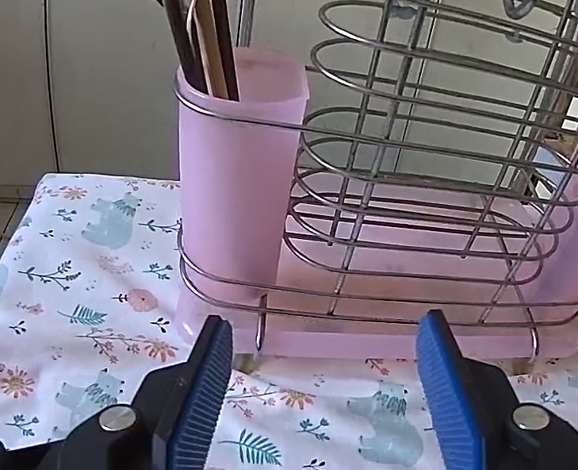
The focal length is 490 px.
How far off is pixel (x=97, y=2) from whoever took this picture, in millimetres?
806
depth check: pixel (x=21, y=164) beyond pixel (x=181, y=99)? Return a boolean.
true
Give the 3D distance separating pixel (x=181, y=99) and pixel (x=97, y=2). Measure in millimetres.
788
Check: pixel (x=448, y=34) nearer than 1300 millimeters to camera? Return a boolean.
true
